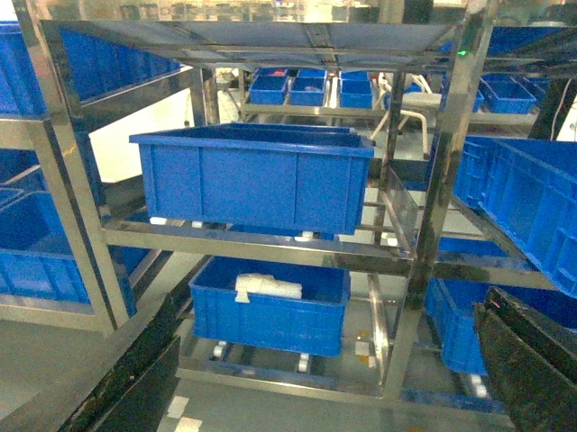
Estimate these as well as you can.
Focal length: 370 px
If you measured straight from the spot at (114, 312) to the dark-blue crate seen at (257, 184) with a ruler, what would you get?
49.0 centimetres
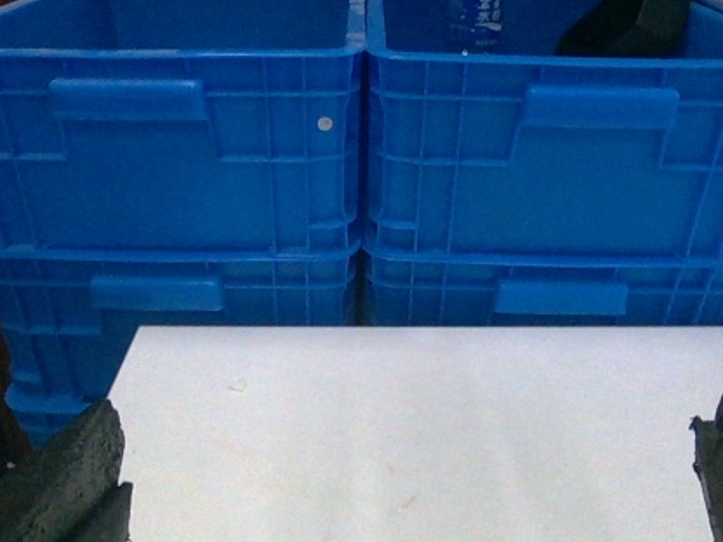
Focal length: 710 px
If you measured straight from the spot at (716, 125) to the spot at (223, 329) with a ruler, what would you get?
39.1 centimetres
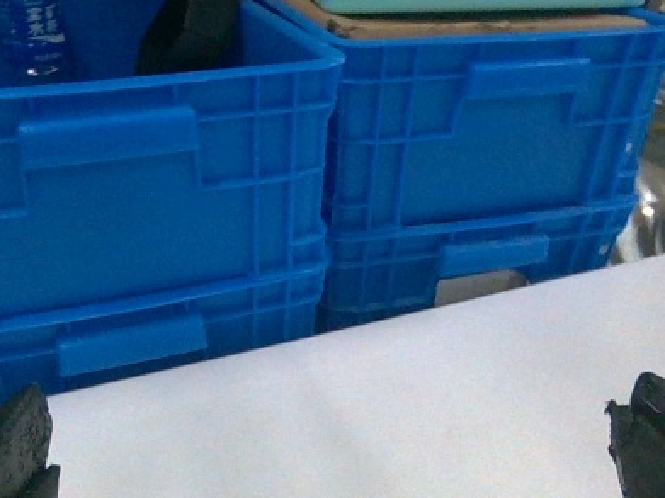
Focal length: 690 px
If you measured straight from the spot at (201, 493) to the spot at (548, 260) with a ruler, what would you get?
40.1 centimetres
